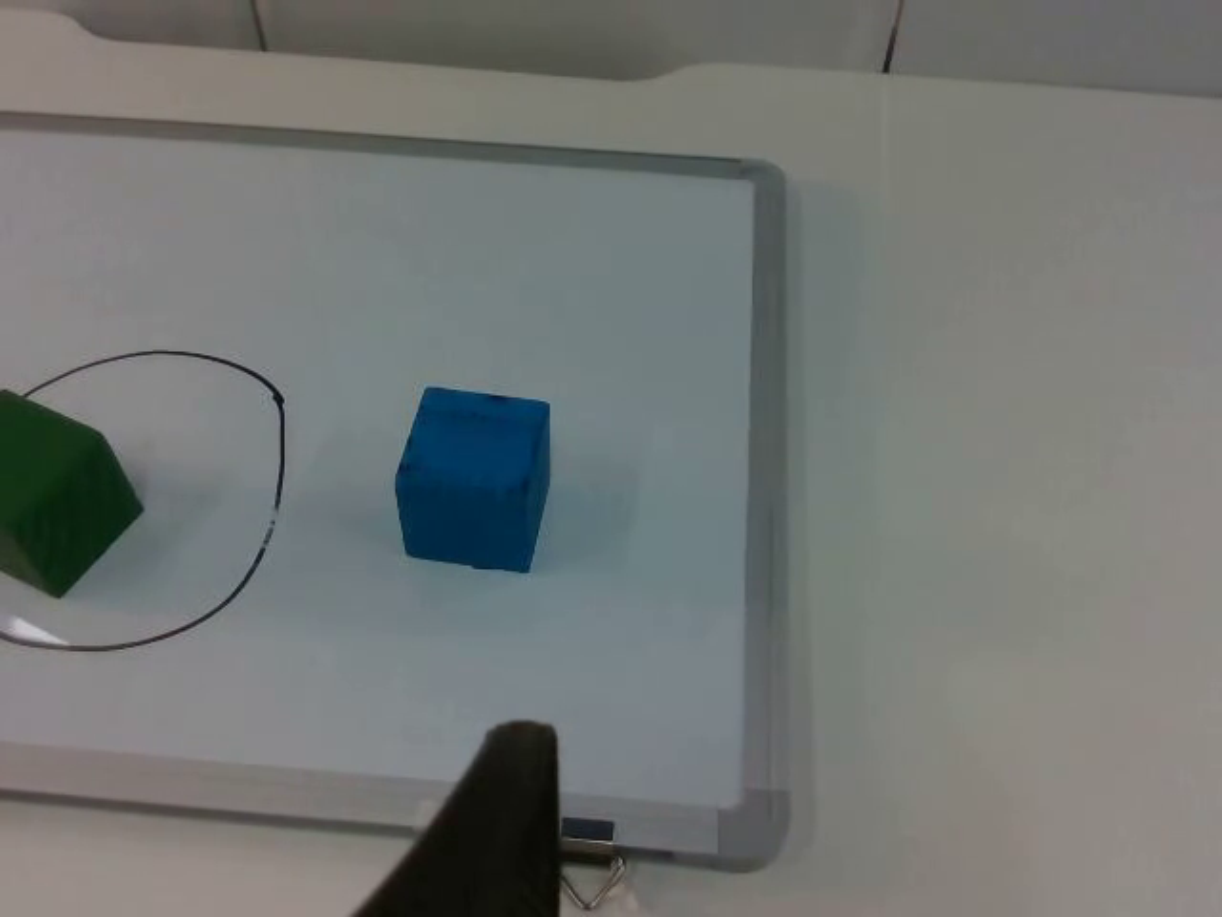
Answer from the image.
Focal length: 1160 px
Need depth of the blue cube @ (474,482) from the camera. about 417 mm
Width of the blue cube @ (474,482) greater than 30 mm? yes
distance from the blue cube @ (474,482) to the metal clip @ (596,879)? about 142 mm
